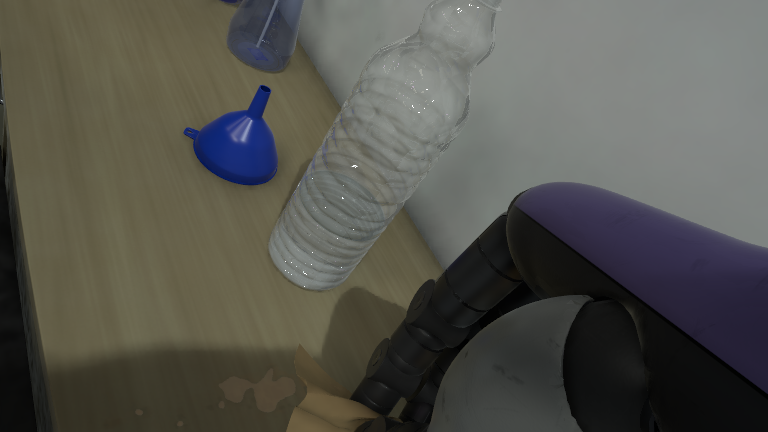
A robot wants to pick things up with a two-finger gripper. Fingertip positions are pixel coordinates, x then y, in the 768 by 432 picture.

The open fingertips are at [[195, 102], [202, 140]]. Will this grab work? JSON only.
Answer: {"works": false, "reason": "slips"}

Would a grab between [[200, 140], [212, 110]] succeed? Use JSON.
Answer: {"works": false, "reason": "slips"}

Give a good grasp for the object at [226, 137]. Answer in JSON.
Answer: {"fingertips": [[227, 108], [279, 118]]}

